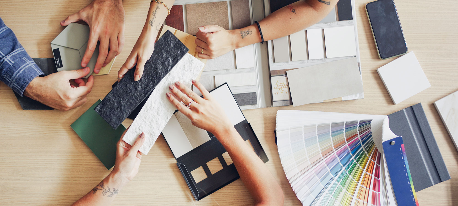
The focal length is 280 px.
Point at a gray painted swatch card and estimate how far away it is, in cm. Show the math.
Pixel: (324, 81)
Edges: (290, 88), (359, 74)
Span in pixels = √((359 − 290)² + (88 − 74)²) = 70 px
Actual span ≈ 18.2 cm
Depth = focal length × actual span / span in pixels = 280 × 18.2 / 70 = 72.8 cm
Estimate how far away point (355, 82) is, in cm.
71.2
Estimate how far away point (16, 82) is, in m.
0.67
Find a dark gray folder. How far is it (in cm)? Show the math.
Pixel: (419, 147)
Edges: (405, 108), (433, 184)
Span in pixels = √((433 − 405)² + (184 − 108)²) = 81 px
Actual span ≈ 20.4 cm
Depth = focal length × actual span / span in pixels = 280 × 20.4 / 81 = 70.5 cm
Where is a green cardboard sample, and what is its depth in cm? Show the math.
Pixel: (98, 135)
Edges: (83, 113), (114, 165)
Span in pixels = √((114 − 83)² + (165 − 113)²) = 61 px
Actual span ≈ 15.2 cm
Depth = focal length × actual span / span in pixels = 280 × 15.2 / 61 = 69.8 cm
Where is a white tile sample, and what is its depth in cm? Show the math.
Pixel: (161, 103)
Edges: (130, 144), (192, 56)
Span in pixels = √((192 − 130)² + (144 − 56)²) = 108 px
Actual span ≈ 25.8 cm
Depth = focal length × actual span / span in pixels = 280 × 25.8 / 108 = 66.9 cm
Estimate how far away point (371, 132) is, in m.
0.67
